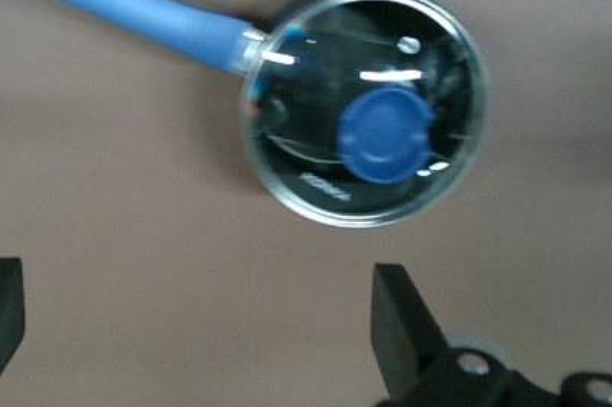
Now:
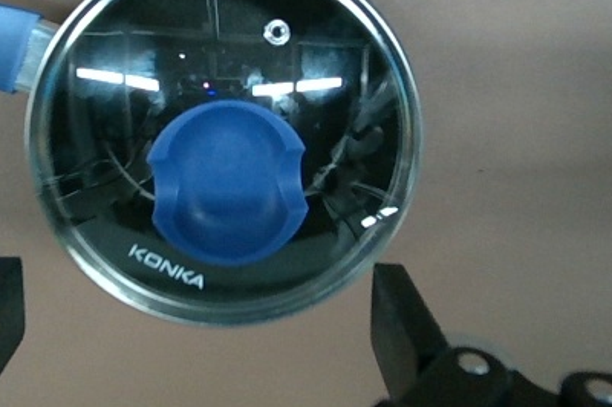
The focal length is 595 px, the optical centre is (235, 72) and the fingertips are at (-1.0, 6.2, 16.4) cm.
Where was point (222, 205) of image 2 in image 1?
[380, 148]
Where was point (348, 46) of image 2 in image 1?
[450, 55]
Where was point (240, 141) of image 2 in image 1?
[395, 111]
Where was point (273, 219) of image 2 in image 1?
[407, 157]
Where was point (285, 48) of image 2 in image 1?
[414, 55]
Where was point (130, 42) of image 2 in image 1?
[315, 47]
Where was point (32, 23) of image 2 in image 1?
[243, 28]
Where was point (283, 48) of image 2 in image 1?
[413, 55]
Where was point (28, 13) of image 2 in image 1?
[240, 20]
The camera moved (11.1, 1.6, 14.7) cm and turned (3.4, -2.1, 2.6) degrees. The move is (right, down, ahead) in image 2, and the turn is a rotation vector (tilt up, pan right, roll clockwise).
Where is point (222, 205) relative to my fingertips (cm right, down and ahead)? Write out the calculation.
Match in image 1: (380, 148)
Lens distortion: small
With the camera's turn undone = (380, 148) rotated by (-3.4, 2.1, -2.6) degrees = (409, 178)
Disparity in x = 409 - 222 = 187 px
Pixels from centre = 409 - 235 = 174 px
Depth = (focal length · move right - pixels from centre · move ahead) / disparity = (595 · 11.1 - 174 · 14.7) / 187 = (6604.5 - 2557.8) / 187 = 4046.7 / 187 = 21.6 cm
Right of the camera = (x - centre x) · depth / focal length = (222 - 235) · 21.6 / 595 = -0.5 cm
Down from the camera = (y - centre y) · depth / focal length = (205 - 72) · 21.6 / 595 = 4.8 cm
From the fingertips = (right, down, depth) - fingertips = (-0.5, 4.8, 21.6) - (-1.0, 6.2, 16.4) = (0.5, -1.4, 5.2) cm
Would closing now pinch that exact spot? no
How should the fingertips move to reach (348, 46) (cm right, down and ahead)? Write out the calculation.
Match in image 1: (450, 55)
Lens distortion: small
With the camera's turn undone = (450, 55) rotated by (-3.4, 2.1, -2.6) degrees = (475, 80)
Disparity in x = 475 - 348 = 127 px
Pixels from centre = 475 - 235 = 240 px
Depth = (focal length · move right - pixels from centre · move ahead) / disparity = (595 · 11.1 - 240 · 14.7) / 127 = (6604.5 - 3528) / 127 = 3076.5 / 127 = 24.2 cm
Right of the camera = (x - centre x) · depth / focal length = (348 - 235) · 24.2 / 595 = 4.6 cm
Down from the camera = (y - centre y) · depth / focal length = (46 - 72) · 24.2 / 595 = -1.1 cm
From the fingertips = (right, down, depth) - fingertips = (4.6, -1.1, 24.2) - (-1.0, 6.2, 16.4) = (5.6, -7.3, 7.8) cm
Would closing now pinch that exact spot? no
